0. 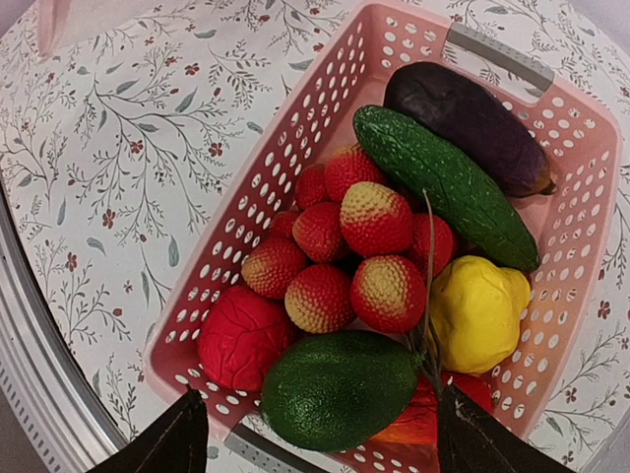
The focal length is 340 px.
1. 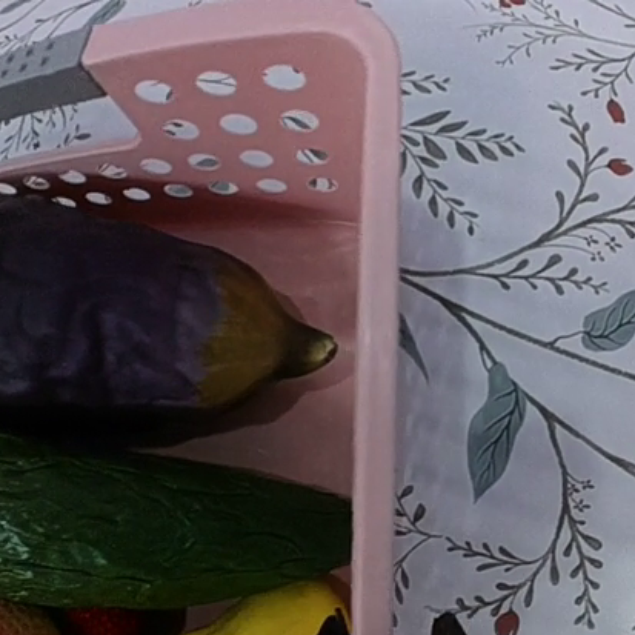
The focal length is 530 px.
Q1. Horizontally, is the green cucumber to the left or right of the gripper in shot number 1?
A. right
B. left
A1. B

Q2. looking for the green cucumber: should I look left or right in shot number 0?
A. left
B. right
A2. B

